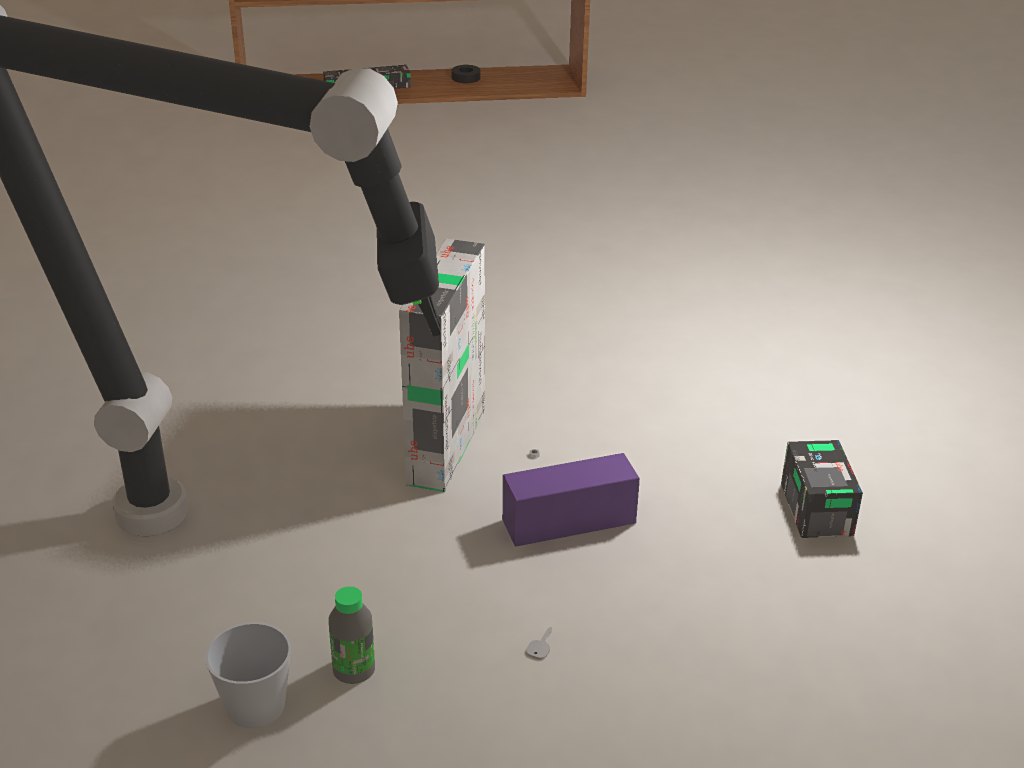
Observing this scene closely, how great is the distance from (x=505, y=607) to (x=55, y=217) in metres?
0.69

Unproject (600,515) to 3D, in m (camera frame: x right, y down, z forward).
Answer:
(0.114, 0.169, 1.737)

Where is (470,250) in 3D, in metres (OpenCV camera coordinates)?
(-0.055, -0.178, 1.802)

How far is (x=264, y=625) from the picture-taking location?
1485mm

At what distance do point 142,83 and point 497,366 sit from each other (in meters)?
0.83

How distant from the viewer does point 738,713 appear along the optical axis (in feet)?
4.91

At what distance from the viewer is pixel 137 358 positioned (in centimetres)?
208.0

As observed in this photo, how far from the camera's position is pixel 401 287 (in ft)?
4.63

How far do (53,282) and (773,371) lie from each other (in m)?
1.07

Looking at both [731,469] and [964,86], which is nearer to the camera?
[731,469]

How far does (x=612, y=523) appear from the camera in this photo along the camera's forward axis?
1.75m

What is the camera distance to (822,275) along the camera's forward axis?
7.616 ft

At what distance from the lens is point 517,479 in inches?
67.57

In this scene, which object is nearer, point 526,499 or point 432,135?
point 526,499

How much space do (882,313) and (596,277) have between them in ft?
1.57

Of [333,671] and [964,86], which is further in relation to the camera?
[964,86]

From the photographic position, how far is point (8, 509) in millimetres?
1775
